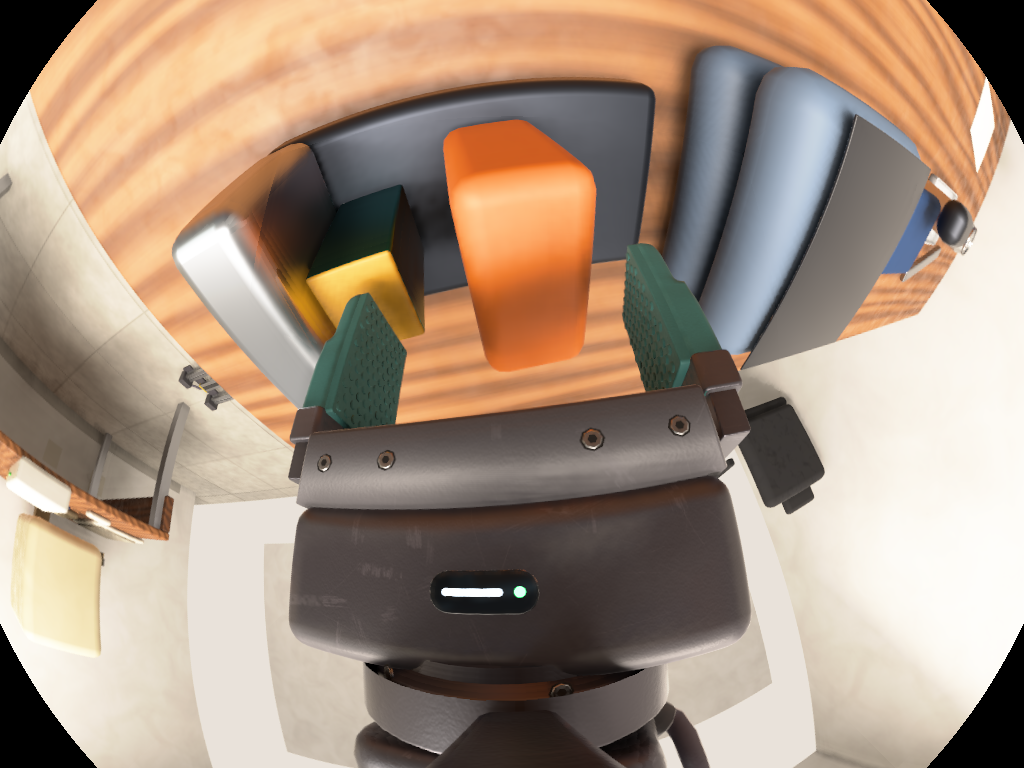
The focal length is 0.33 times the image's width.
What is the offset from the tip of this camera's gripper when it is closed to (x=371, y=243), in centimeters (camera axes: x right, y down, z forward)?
(-5.4, -2.7, -0.3)

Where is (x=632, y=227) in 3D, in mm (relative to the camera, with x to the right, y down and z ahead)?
(87, -113, 218)

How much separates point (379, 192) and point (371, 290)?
7.6cm

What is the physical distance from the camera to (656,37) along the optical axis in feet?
0.399

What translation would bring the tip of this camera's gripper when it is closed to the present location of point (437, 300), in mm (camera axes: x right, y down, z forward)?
(-59, -39, 151)

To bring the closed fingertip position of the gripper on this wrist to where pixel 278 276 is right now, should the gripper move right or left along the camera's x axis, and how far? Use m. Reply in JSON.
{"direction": "left", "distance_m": 0.082}

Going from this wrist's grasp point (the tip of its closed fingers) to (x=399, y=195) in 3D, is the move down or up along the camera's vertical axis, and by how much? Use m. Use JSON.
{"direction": "up", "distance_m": 0.068}

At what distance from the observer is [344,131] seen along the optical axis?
0.429ft

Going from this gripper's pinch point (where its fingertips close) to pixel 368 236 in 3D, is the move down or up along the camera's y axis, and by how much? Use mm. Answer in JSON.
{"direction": "up", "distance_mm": 32}

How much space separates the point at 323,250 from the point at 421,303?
0.056m

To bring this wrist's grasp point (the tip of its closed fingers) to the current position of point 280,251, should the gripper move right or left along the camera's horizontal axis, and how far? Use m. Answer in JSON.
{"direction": "left", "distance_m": 0.084}

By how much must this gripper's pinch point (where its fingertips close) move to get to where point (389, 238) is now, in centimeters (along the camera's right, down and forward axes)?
(-4.6, -2.8, -0.3)

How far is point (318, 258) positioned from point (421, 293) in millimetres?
57

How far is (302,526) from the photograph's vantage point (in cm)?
6.2

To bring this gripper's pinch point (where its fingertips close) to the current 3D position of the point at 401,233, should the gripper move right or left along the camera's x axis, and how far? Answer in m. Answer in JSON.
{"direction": "left", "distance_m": 0.048}

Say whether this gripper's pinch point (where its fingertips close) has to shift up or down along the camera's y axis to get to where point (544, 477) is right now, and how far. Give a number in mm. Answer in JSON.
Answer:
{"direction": "down", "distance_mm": 49}

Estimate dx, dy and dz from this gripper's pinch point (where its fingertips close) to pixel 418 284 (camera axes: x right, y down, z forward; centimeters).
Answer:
(-4.4, -1.9, 3.7)

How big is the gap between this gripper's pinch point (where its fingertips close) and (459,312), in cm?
17.5

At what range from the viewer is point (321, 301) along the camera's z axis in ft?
0.422

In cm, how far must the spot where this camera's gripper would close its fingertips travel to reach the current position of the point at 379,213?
8.0
